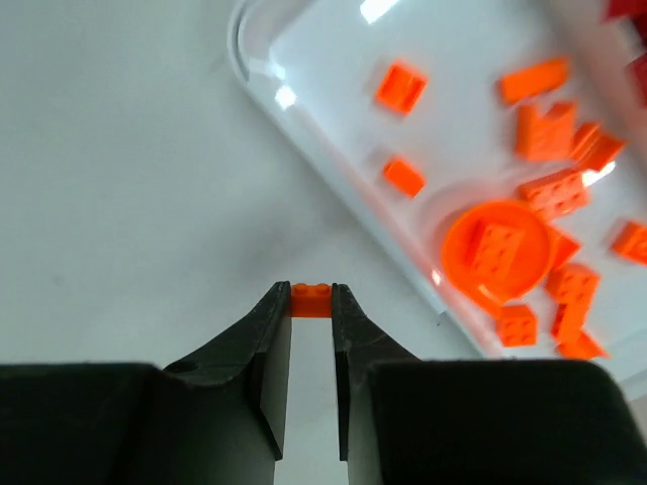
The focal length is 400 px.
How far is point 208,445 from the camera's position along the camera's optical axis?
0.145 ft

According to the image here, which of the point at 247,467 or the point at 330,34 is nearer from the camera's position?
the point at 247,467

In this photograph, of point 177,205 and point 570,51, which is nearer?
point 570,51

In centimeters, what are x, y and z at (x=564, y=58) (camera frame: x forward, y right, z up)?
(15.4, 9.4, 7.5)

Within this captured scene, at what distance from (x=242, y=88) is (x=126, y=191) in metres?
0.079

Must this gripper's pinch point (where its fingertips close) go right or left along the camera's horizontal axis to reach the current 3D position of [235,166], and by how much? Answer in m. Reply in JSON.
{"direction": "left", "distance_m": 0.038}

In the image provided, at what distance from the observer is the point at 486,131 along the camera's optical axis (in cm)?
16.9

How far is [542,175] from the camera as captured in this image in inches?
6.80

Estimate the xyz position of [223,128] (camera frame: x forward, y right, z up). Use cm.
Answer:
(18.4, -4.8, 5.6)

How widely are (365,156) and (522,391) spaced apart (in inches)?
6.09

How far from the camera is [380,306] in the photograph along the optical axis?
20.9 cm

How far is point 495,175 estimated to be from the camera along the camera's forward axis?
175mm

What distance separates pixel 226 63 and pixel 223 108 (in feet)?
0.063

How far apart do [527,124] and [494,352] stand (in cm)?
11.5

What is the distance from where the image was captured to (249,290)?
212mm

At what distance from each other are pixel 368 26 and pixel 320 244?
9.9cm

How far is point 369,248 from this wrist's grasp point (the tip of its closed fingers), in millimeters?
58

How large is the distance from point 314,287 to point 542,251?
0.101 m

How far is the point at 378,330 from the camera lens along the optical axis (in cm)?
9.5

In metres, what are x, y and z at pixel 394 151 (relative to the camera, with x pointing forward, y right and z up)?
(0.176, 0.030, 0.043)

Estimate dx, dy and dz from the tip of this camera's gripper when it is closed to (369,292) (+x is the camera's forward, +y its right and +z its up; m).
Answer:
(0.057, 0.028, -0.007)

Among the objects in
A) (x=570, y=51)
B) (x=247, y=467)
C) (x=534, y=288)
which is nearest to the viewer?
(x=247, y=467)

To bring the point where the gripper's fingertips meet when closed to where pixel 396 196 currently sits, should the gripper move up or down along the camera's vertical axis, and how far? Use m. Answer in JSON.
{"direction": "up", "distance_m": 0.040}

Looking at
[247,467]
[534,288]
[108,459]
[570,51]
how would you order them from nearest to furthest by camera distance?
[108,459]
[247,467]
[570,51]
[534,288]

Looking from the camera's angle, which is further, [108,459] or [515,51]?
[515,51]

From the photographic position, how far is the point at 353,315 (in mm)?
105

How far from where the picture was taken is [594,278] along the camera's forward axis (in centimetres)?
17.7
